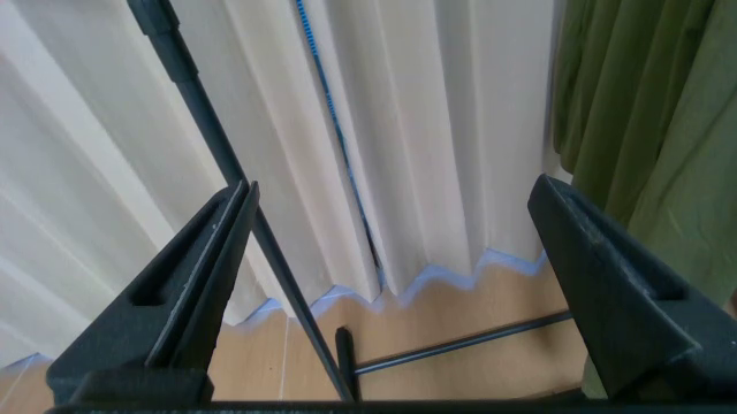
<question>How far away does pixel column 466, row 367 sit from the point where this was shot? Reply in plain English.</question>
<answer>The camera is 83.4 cm from pixel column 466, row 367.</answer>
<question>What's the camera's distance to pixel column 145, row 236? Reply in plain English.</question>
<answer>About 75.9 cm.</answer>
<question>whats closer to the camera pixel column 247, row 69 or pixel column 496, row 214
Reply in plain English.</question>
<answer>Pixel column 247, row 69 is in front.</answer>
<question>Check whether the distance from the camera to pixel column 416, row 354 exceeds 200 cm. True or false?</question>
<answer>False.</answer>
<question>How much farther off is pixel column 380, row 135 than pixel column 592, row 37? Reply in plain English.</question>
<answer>15.7 cm farther.</answer>
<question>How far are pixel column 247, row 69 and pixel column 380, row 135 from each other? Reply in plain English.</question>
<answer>About 23.9 cm apart.</answer>
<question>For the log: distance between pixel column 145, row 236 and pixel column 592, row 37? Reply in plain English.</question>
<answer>84.7 cm</answer>
